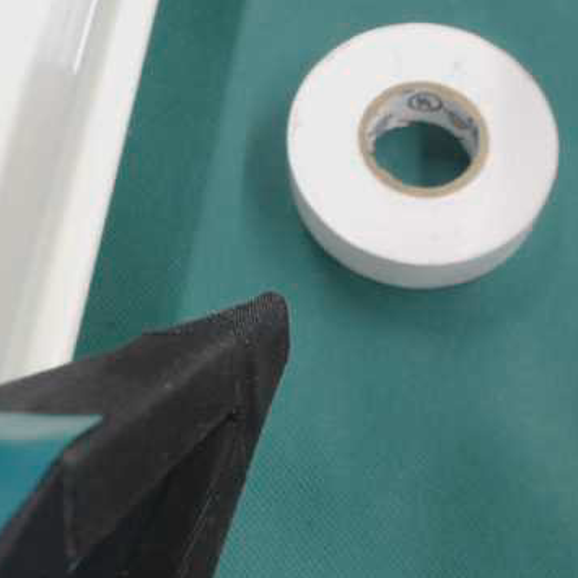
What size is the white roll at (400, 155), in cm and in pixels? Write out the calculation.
Actual size ≈ 7.3 cm
Edges: (289, 155), (557, 155)
Size in the image = 557 − 289 = 268 px
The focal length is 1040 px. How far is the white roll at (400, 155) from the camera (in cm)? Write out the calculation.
Distance = focal length × actual size ÷ size in the image = 1040 × 7.3 ÷ 268 = 28.3 cm
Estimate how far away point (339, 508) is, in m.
0.265
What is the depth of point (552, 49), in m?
0.322
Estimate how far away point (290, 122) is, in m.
0.281
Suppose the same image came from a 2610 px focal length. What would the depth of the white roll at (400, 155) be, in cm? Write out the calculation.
Distance = focal length × actual size ÷ size in the image = 2610 × 7.3 ÷ 268 = 71.1 cm
